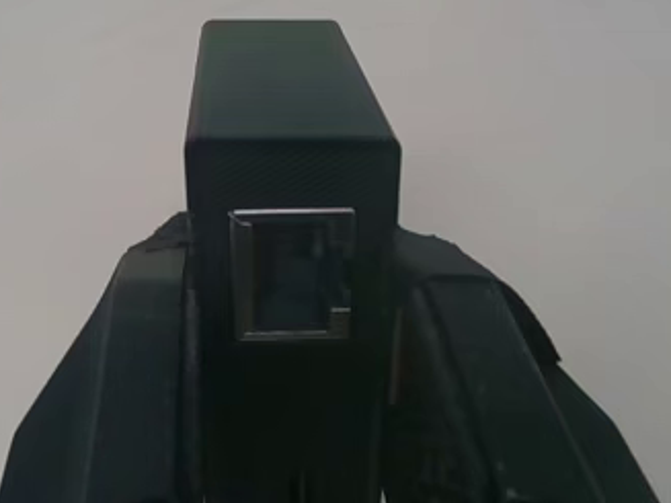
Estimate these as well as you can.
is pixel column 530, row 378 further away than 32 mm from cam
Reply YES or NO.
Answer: YES
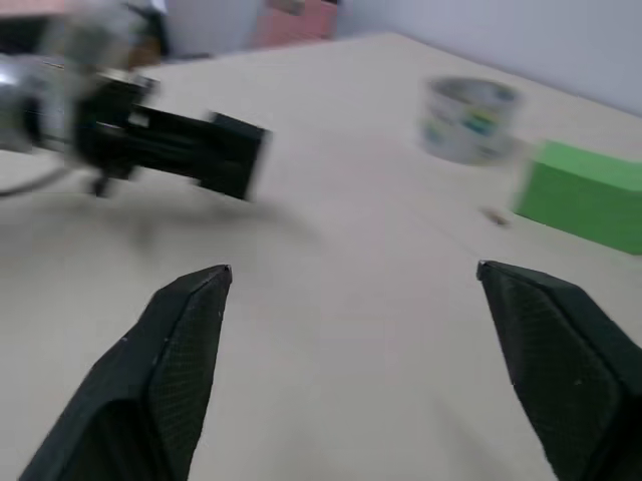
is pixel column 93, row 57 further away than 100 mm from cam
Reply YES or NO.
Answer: YES
